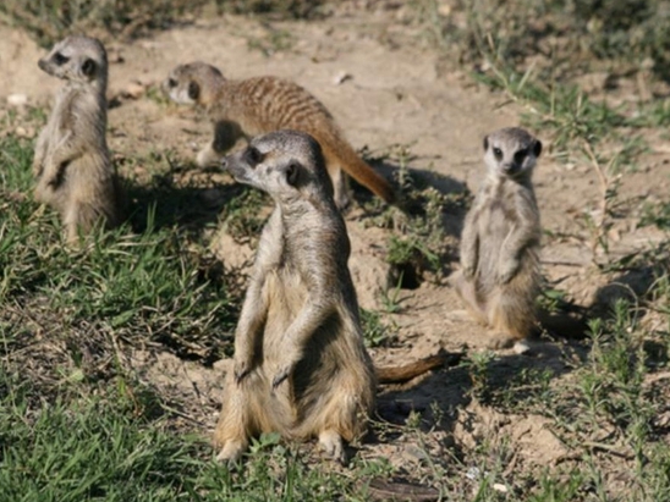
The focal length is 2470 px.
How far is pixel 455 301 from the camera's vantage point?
11660 mm

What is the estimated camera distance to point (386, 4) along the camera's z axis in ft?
55.9

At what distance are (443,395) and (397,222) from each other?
105 inches

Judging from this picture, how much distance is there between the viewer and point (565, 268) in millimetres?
12126

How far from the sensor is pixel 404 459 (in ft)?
27.6

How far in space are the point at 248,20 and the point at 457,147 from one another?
8.08 ft

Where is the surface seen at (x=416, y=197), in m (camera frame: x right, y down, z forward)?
(0.41, -0.27, 12.35)

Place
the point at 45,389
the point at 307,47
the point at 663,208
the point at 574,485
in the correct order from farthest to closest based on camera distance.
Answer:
the point at 307,47 → the point at 663,208 → the point at 45,389 → the point at 574,485

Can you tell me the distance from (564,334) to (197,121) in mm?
3811

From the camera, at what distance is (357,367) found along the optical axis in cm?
837

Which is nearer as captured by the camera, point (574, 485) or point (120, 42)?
point (574, 485)

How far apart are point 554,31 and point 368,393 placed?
333 inches

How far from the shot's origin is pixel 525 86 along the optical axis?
14.7m

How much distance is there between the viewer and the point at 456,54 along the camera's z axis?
1537 cm

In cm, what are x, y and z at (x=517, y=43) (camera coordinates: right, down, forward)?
(118, -134, 1594)

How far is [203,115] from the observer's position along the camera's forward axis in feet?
46.3

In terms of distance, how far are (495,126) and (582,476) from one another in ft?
22.0

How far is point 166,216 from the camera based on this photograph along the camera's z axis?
464 inches

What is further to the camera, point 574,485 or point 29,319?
point 29,319

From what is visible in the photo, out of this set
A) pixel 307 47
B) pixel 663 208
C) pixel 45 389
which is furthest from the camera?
pixel 307 47

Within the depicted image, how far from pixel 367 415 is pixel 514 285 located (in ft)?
9.20

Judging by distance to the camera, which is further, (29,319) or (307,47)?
(307,47)

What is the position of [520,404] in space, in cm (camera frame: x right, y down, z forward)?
(68, 57, 914)
